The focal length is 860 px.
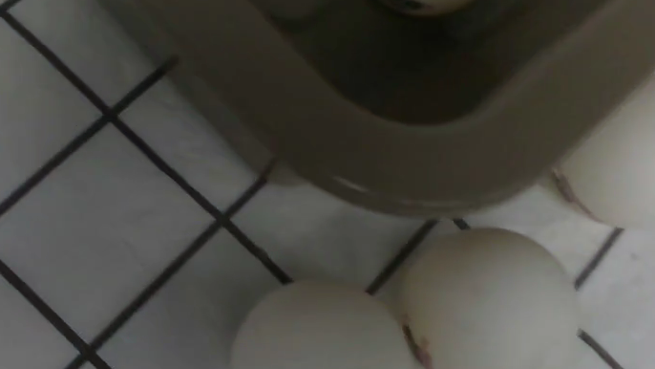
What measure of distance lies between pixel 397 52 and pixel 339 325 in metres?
0.104

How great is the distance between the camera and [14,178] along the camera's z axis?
0.210m

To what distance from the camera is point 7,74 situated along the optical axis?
0.220 m

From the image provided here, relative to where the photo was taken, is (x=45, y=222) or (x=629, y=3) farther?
(x=45, y=222)

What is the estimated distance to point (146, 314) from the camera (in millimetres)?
208

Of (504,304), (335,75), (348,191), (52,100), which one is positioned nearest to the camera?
(348,191)

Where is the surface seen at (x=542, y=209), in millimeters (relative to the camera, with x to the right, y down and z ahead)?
(61, 8, 254)

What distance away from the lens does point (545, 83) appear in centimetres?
14.9

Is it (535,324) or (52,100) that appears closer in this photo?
(535,324)

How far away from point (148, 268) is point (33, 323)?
31 millimetres

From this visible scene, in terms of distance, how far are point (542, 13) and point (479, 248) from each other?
0.320ft

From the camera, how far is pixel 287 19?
25.5cm

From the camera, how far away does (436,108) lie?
0.243 m

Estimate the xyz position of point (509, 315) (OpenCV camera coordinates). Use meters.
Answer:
(0.040, 0.030, 0.198)

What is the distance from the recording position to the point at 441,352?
205 millimetres

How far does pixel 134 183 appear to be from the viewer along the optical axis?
8.64 inches

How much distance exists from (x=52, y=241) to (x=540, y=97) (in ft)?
0.399

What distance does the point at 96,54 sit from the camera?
0.754ft

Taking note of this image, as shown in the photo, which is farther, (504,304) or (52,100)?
(52,100)

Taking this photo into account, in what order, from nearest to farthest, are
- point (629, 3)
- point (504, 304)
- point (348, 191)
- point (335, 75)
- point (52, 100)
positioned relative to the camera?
point (348, 191) → point (629, 3) → point (504, 304) → point (52, 100) → point (335, 75)

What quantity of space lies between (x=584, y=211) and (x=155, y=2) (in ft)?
0.511

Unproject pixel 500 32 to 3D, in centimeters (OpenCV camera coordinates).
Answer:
(5.0, -4.4, 26.7)

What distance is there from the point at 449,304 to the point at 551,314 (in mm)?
23
